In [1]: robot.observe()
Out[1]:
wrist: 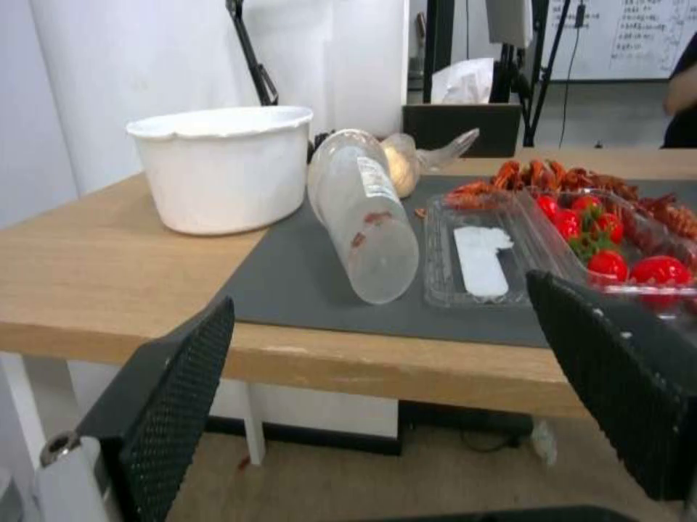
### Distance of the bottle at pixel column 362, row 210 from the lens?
27.1 centimeters

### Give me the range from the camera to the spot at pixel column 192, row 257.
37.3 centimeters

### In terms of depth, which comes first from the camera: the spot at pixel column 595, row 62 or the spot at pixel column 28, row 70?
the spot at pixel column 28, row 70

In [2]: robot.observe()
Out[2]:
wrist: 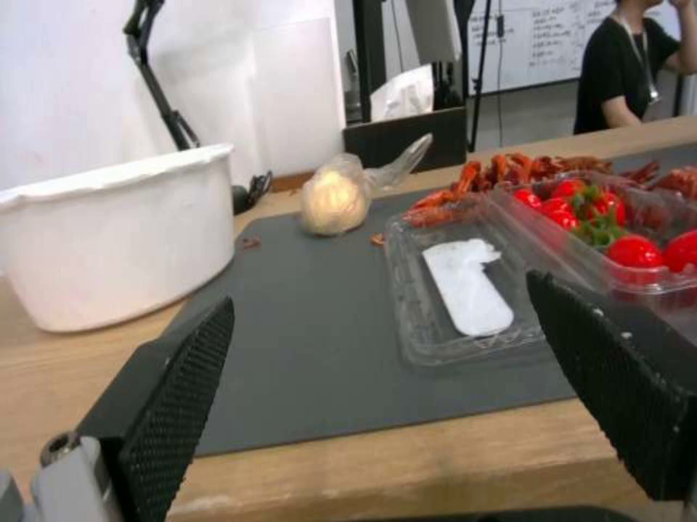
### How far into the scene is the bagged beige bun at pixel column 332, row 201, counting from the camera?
39.7 centimeters

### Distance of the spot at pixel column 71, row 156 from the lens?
74.4 centimeters

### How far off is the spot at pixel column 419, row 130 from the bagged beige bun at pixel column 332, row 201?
31.2 centimeters

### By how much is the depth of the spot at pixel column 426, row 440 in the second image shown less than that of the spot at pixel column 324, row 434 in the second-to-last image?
101.3 centimeters

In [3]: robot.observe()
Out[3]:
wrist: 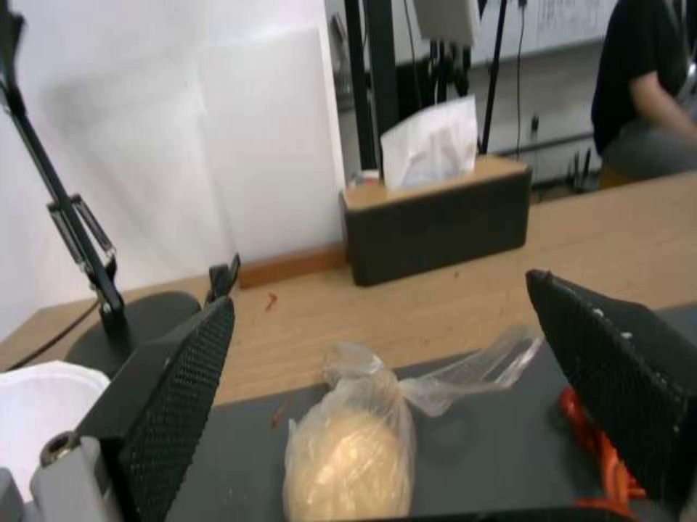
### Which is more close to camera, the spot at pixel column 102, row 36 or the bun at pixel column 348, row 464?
the bun at pixel column 348, row 464

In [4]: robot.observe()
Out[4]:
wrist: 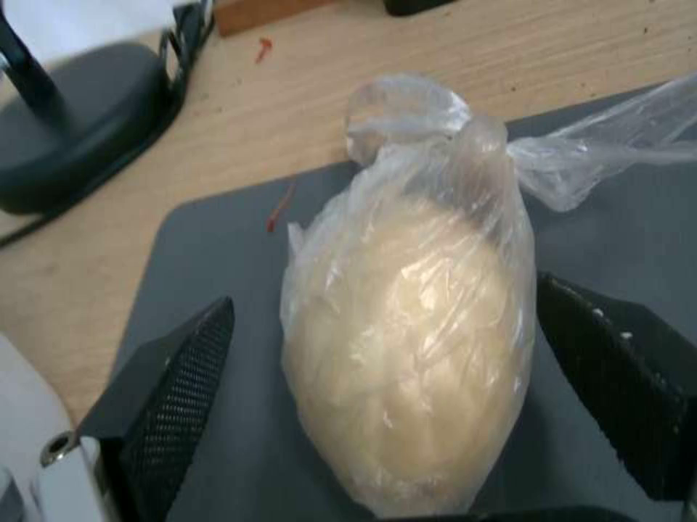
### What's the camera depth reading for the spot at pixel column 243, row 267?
19.3 centimeters

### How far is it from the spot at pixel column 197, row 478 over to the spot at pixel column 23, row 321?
15.6 centimeters

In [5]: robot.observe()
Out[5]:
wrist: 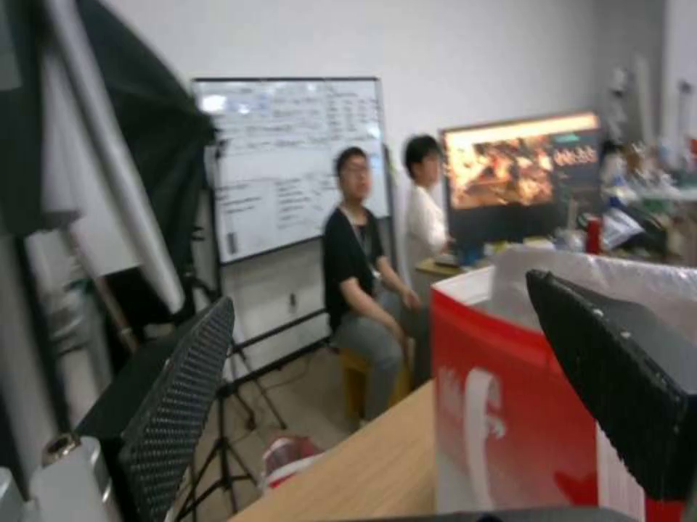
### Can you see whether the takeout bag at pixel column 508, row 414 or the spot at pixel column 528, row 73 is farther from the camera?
the spot at pixel column 528, row 73

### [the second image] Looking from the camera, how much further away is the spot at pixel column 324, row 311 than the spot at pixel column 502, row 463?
12.5 centimeters

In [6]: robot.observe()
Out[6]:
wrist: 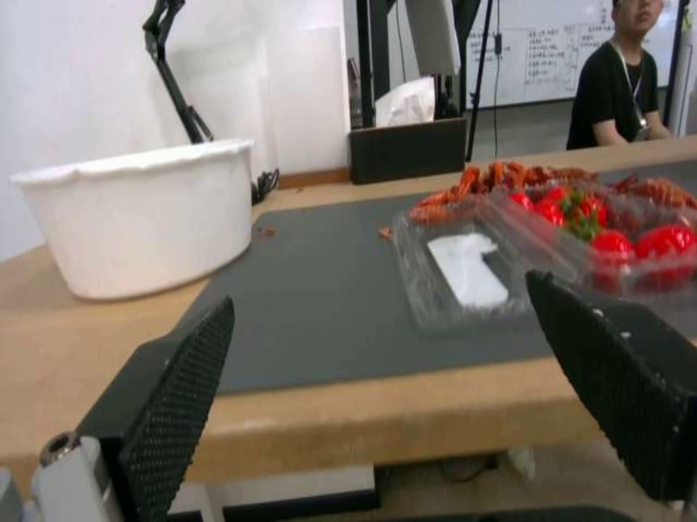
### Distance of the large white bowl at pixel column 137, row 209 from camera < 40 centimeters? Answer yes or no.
yes

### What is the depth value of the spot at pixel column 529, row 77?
242.4 centimeters

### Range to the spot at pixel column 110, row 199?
28.7 centimeters

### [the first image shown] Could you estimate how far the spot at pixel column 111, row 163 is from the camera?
96.7 centimeters

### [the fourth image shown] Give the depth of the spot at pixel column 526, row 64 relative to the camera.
23.1 centimeters

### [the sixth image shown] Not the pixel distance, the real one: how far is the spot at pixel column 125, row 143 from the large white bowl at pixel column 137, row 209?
58.8 centimeters

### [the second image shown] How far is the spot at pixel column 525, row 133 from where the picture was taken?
265.0 centimeters

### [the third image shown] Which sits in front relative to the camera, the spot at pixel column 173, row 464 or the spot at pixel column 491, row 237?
the spot at pixel column 173, row 464

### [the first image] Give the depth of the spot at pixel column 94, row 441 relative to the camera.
6.6 centimeters

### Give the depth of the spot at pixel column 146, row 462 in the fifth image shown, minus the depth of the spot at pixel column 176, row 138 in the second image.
-53.4 centimeters

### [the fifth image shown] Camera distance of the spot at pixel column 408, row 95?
310.5 centimeters

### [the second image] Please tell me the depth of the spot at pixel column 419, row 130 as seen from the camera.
64.0 centimeters

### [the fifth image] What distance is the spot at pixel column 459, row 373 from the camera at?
33.7 centimeters

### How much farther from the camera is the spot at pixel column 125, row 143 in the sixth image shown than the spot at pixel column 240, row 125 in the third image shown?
33.5 centimeters

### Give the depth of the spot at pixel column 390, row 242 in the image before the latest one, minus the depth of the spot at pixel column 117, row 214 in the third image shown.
261.9 centimeters

